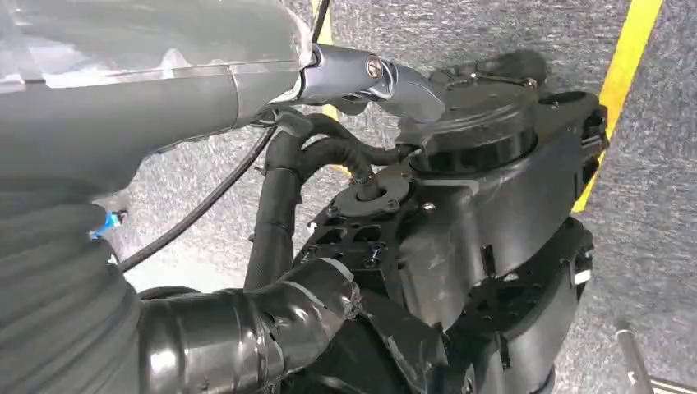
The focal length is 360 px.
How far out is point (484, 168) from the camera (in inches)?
8.14

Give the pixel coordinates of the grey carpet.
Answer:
(461, 32)
